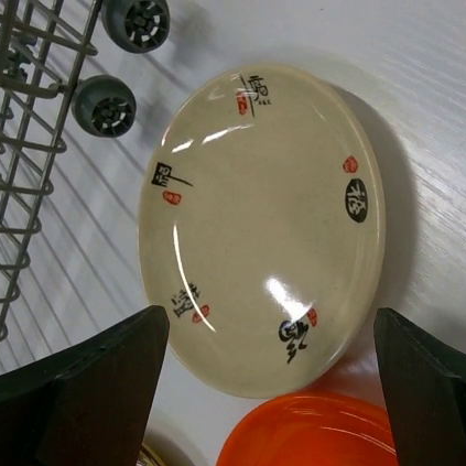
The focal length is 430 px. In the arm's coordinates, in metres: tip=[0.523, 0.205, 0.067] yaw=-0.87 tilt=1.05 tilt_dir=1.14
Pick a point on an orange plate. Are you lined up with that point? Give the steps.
Orange plate: at (310, 462)
Going straight down, the gripper lands at: (336, 308)
Error right in the image ≈ -0.011 m
Error up in the image ≈ -0.067 m
Image right, in the arm's axes = (cos(yaw), sin(yaw)) = (cos(-0.87), sin(-0.87)) = (0.645, -0.764)
Image up, in the arm's axes = (-sin(yaw), cos(yaw)) = (0.764, 0.645)
Move = error right × image right + error up × image up = -0.011 × (0.645, -0.764) + (-0.067) × (0.764, 0.645) = (-0.058, -0.035) m
New position = tip + move = (0.523, 0.205) + (-0.058, -0.035) = (0.465, 0.170) m
Length of the move = √((-0.058)² + (-0.035)²) = 0.068 m
Lined up (within 0.02 m)? 0.068 ≥ 0.02, so no
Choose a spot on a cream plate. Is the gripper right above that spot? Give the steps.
Cream plate: at (262, 203)
Going straight down, the gripper lands at: (336, 308)
Error right in the image ≈ -0.040 m
Error up in the image ≈ 0.048 m
Image right, in the arm's axes = (cos(yaw), sin(yaw)) = (cos(-0.87), sin(-0.87)) = (0.645, -0.764)
Image up, in the arm's axes = (-sin(yaw), cos(yaw)) = (0.764, 0.645)
Move = error right × image right + error up × image up = -0.040 × (0.645, -0.764) + 0.048 × (0.764, 0.645) = (0.011, 0.062) m
New position = tip + move = (0.523, 0.205) + (0.011, 0.062) = (0.534, 0.267) m
Length of the move = √(0.011² + 0.062²) = 0.063 m
Lined up (within 0.02 m)? 0.063 ≥ 0.02, so no
